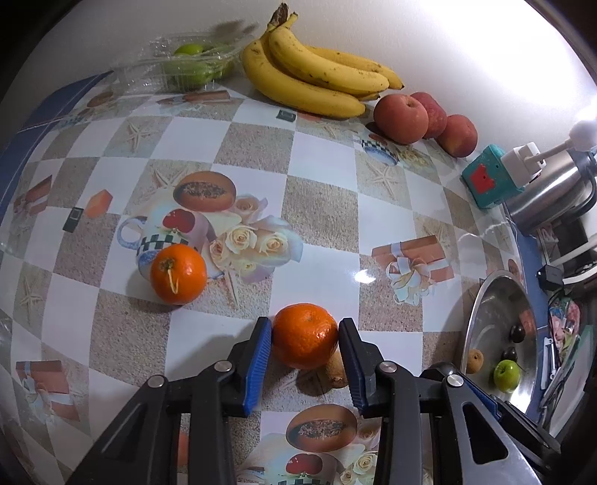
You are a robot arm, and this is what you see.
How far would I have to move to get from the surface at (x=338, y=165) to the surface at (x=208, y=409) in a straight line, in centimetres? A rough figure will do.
22 cm
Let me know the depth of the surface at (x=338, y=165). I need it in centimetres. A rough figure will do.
21 cm
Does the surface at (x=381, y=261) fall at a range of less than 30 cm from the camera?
yes
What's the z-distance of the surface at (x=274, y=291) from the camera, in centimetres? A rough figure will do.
16 cm
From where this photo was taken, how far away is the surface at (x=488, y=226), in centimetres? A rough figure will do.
27 cm
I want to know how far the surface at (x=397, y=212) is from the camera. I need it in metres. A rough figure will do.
0.21 m
